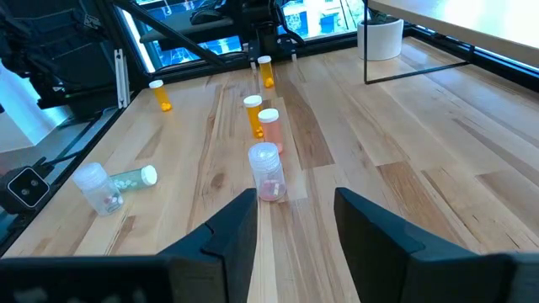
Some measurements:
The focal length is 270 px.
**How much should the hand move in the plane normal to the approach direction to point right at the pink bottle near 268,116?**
2.0cm left, then 2.3cm down

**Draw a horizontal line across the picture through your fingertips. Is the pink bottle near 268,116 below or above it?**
above

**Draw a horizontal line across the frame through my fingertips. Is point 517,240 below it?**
yes

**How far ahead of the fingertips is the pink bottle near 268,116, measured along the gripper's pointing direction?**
about 24.4cm

